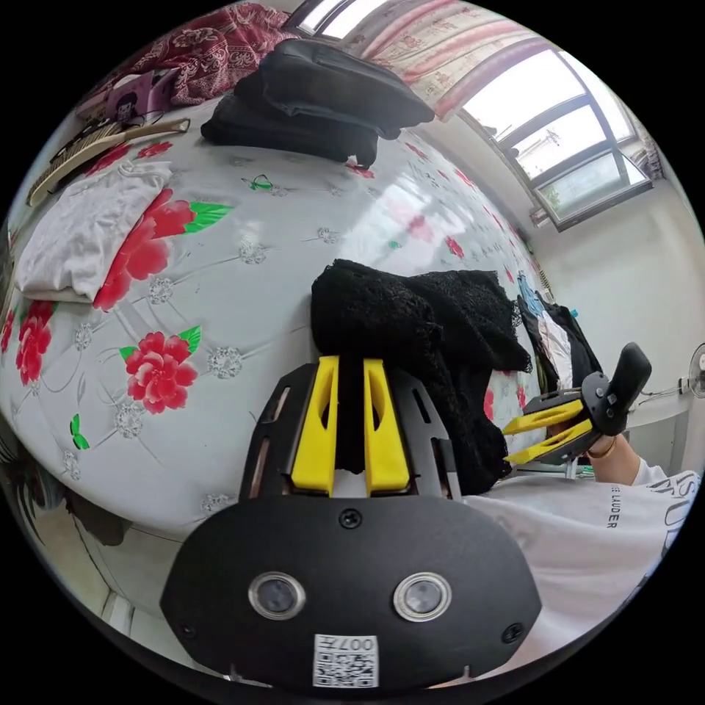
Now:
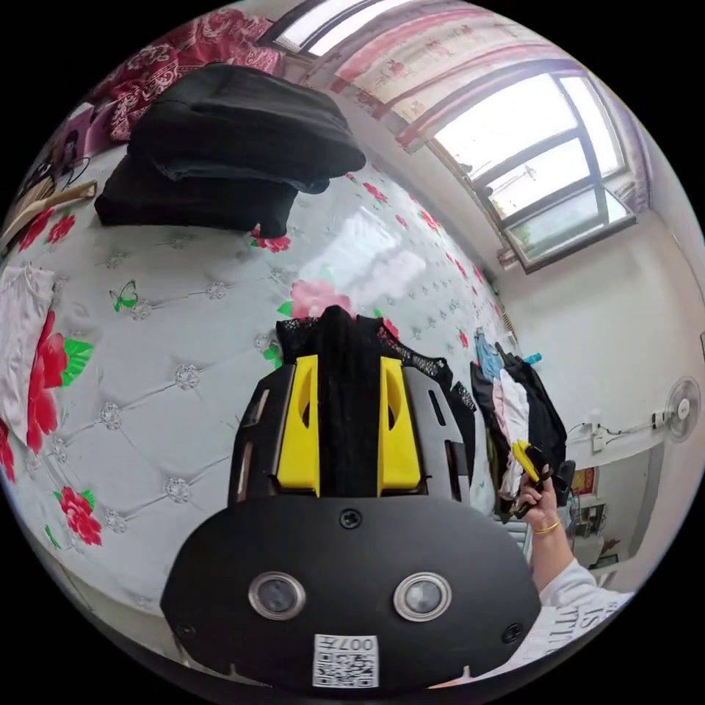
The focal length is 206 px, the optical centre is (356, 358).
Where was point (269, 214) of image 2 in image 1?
[366, 148]
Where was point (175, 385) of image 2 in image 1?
[318, 239]
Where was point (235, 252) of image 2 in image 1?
[339, 172]
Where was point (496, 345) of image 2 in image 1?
[536, 293]
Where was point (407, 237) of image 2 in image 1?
[451, 188]
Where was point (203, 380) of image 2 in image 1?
[340, 241]
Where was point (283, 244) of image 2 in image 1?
[369, 174]
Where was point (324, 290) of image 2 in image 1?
[407, 208]
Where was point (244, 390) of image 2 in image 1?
[371, 254]
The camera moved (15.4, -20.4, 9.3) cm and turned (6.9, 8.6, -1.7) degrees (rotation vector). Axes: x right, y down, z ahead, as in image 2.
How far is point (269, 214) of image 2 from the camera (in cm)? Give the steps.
Same point in image 1: (366, 148)
Lens distortion: too large to triangulate
Depth ≈ 32.9 cm
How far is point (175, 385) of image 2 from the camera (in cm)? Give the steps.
Same point in image 1: (318, 239)
Lens distortion: too large to triangulate
Depth ≈ 23.0 cm
